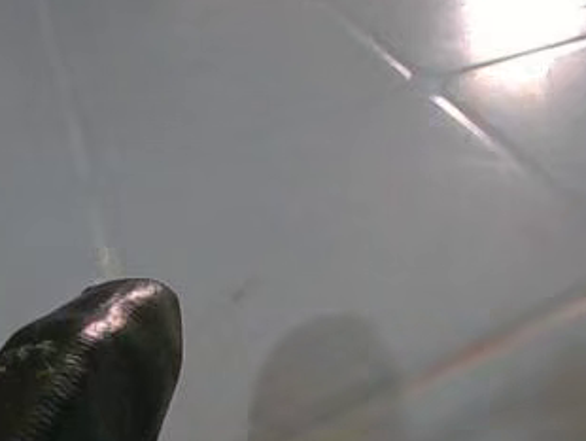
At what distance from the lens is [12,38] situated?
1.109ft

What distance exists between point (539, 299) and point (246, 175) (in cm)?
9.2

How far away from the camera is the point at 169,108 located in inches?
10.33

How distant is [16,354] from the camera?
0.077 meters

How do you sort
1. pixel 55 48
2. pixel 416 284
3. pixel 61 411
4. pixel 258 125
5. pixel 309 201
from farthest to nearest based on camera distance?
1. pixel 55 48
2. pixel 258 125
3. pixel 309 201
4. pixel 416 284
5. pixel 61 411

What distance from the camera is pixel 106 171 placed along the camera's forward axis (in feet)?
0.743

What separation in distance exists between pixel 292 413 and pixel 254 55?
0.617 feet

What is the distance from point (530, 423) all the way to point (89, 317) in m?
0.082

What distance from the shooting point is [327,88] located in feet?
0.876

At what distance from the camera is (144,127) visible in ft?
0.821

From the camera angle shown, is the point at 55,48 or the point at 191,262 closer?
the point at 191,262

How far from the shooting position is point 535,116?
0.236m

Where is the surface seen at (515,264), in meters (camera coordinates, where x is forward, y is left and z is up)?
(0.171, -0.050, -0.010)

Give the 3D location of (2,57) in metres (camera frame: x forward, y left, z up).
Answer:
(0.320, 0.113, 0.063)

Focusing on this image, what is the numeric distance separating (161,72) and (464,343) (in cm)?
18.0

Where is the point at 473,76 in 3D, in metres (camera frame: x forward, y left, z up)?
(0.267, -0.063, 0.050)

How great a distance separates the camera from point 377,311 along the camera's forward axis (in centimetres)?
16.2

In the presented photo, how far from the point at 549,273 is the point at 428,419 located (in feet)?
0.170

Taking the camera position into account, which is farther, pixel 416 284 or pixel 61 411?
pixel 416 284

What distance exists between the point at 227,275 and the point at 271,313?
0.018 meters

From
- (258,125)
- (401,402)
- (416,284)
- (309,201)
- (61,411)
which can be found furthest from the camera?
(258,125)

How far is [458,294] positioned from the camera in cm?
16.4

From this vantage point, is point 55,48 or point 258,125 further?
point 55,48
